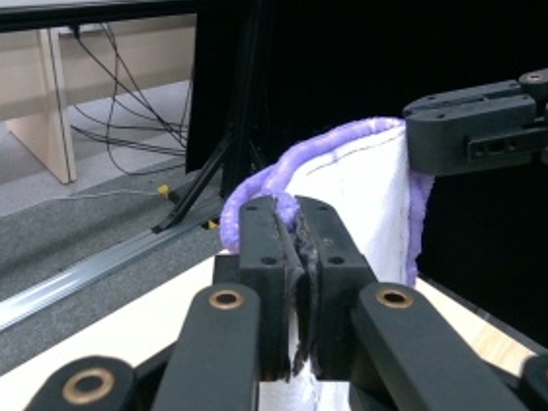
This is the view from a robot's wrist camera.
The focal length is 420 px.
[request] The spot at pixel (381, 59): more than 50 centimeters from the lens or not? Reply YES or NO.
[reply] YES.
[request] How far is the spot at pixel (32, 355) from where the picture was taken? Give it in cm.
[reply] 105.8 centimeters.
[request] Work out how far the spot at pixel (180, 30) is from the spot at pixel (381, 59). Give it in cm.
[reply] 93.8 centimeters.
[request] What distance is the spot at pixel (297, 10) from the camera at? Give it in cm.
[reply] 122.4 centimeters.
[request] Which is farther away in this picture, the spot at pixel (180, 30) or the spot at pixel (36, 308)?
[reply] The spot at pixel (180, 30).
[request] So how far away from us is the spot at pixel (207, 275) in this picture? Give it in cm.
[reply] 54.5 centimeters.
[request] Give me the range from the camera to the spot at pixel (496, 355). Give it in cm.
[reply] 52.3 centimeters.
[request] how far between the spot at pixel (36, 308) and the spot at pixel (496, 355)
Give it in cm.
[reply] 112.7 centimeters.
